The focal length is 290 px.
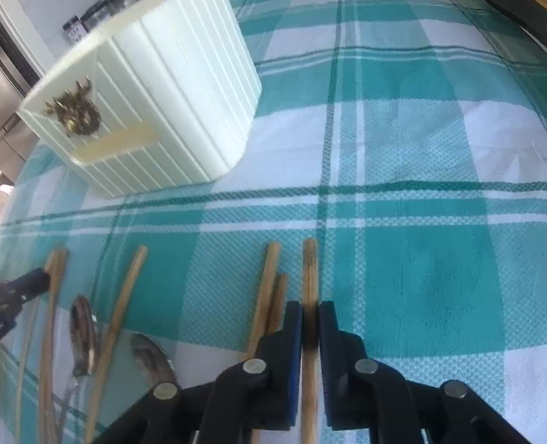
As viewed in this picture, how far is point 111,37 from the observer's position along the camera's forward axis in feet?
0.335

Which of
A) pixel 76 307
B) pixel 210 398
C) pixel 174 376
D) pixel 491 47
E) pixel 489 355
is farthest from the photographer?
pixel 491 47

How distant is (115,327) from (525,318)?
0.244 metres

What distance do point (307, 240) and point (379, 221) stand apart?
4.1cm

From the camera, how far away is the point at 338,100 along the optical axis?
20.5 cm

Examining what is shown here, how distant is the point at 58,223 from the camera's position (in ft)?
0.841

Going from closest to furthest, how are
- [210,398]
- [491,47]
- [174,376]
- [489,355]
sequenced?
1. [210,398]
2. [489,355]
3. [174,376]
4. [491,47]

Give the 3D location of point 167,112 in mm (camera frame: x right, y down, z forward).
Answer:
(-61, -61, 147)

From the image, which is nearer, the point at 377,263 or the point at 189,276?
the point at 377,263

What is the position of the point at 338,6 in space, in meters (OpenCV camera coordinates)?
(0.080, -0.304, 0.315)

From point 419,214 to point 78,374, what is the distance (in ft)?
0.841

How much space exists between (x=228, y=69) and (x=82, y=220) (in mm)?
196

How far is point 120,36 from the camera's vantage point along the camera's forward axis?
0.337 ft

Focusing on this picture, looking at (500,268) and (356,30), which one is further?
(356,30)

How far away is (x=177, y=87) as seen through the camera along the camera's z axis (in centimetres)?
13.9

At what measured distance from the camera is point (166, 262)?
18.1 centimetres

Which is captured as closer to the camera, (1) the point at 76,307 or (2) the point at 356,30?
(1) the point at 76,307

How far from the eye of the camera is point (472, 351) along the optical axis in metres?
0.102

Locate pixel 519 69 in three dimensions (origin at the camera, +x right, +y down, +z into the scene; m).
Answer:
(0.232, -0.155, 0.174)

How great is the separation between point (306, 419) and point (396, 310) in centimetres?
6.6

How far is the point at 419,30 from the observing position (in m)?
0.237

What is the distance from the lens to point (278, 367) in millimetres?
72

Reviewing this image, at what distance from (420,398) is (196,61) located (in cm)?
17.9
